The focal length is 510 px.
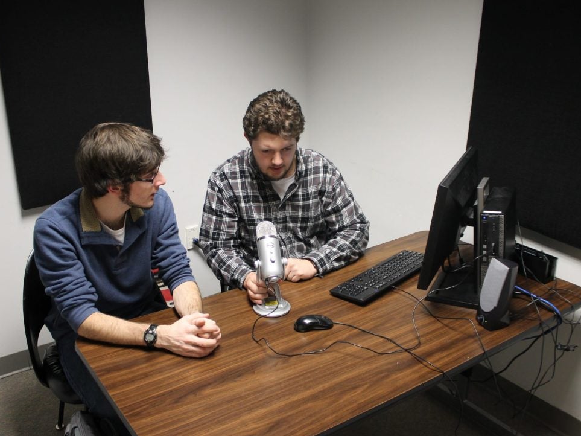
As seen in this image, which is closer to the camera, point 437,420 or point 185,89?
point 437,420

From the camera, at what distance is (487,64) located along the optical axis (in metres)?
2.19

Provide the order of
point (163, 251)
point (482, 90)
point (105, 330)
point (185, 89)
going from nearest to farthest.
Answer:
point (105, 330), point (163, 251), point (482, 90), point (185, 89)

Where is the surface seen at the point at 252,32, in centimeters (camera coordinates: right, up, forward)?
(-22, 108, 299)

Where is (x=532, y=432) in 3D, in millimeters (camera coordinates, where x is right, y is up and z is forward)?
(1044, -928, 2229)

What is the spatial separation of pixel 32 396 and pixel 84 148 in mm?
1538

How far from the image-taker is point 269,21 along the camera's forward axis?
120 inches

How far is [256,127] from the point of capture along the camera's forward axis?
1852 mm

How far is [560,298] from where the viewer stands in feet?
5.81

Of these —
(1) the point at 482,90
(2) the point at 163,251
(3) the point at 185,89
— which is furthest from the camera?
(3) the point at 185,89

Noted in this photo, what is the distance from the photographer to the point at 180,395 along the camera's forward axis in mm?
1248

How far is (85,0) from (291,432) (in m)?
2.17

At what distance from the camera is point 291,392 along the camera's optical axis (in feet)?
4.12

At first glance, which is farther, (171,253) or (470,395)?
(470,395)

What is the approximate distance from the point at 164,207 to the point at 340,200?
70 centimetres

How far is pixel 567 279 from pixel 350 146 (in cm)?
140

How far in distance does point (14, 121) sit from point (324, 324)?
1.73 m

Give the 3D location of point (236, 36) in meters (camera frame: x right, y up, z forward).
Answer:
(-0.31, 1.04, 2.94)

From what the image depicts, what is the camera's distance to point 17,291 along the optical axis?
2524 millimetres

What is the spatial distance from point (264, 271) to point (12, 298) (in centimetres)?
167

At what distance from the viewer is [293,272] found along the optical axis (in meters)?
1.85

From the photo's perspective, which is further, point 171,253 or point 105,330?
point 171,253

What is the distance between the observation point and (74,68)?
7.86 ft
